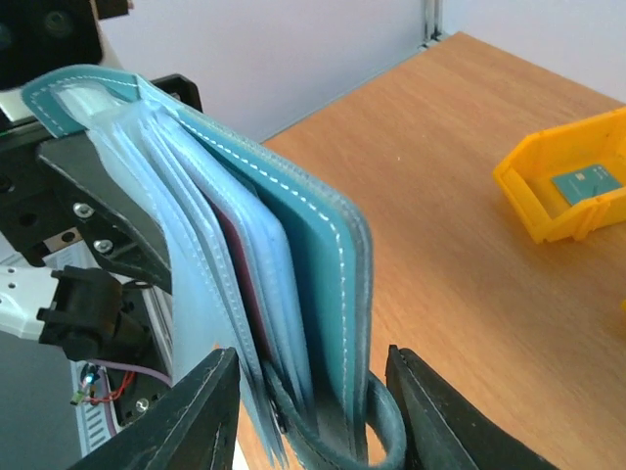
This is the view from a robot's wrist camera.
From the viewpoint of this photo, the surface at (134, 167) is 0.11 m away.
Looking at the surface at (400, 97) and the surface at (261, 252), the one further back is the surface at (400, 97).
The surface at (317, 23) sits 0.69 m from the camera.
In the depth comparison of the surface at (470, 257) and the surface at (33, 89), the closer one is the surface at (33, 89).
